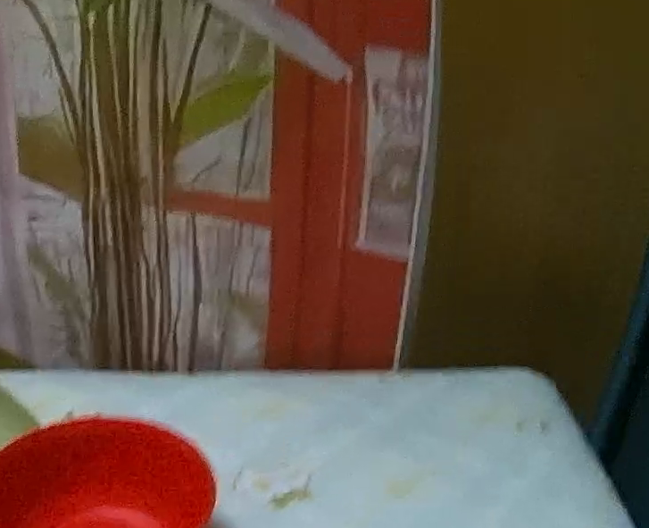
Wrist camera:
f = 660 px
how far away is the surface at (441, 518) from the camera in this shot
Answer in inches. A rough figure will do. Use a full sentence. Seen from the camera, the surface at (441, 518) lies at a depth of 14 inches.
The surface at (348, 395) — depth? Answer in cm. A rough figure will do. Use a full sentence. The distance from the camera to the surface at (348, 395) is 47 centimeters.
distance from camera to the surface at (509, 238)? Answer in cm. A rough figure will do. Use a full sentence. The z-distance from the camera to the surface at (509, 238) is 52 centimeters.
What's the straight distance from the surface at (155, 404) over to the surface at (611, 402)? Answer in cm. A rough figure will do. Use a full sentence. The segment joining the surface at (155, 404) and the surface at (611, 402) has a length of 44 centimeters.
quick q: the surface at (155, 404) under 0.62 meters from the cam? Yep
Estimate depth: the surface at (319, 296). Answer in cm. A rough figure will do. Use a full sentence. The z-distance from the camera to the surface at (319, 296) is 51 centimeters.
